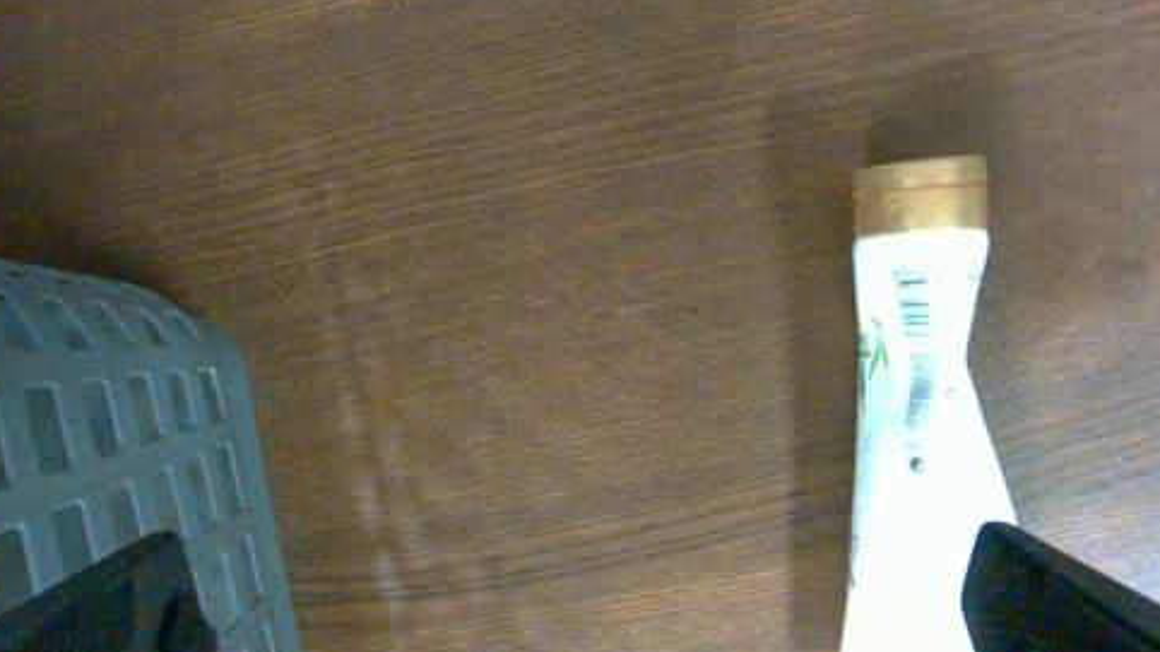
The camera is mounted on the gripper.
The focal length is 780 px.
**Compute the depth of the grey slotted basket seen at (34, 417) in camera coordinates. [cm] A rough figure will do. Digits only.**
21

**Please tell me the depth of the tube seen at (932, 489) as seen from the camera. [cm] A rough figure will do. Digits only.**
30

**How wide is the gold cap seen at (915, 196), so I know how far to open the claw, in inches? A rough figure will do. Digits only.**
1

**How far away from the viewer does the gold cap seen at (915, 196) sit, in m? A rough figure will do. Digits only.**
0.29

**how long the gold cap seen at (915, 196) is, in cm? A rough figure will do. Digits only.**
5

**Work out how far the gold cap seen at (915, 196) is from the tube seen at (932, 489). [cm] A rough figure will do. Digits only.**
11

